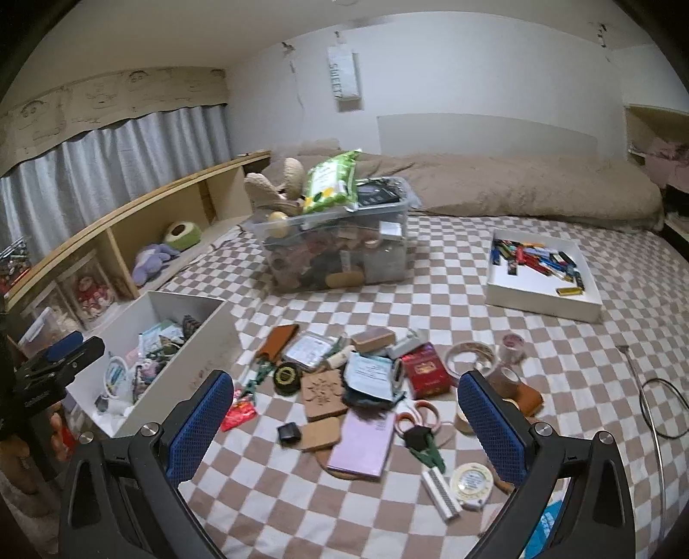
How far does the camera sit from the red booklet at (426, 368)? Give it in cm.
I'd estimate 36.7 cm.
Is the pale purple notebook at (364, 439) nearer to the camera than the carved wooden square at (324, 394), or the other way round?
The pale purple notebook is in front.
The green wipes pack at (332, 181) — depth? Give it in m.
I'd say 0.510 m.
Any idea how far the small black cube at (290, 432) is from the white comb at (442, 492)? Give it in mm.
The distance is about 205 mm.
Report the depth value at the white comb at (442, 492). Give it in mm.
Somewhere near 212 mm.
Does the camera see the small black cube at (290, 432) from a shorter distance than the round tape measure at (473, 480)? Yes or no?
No
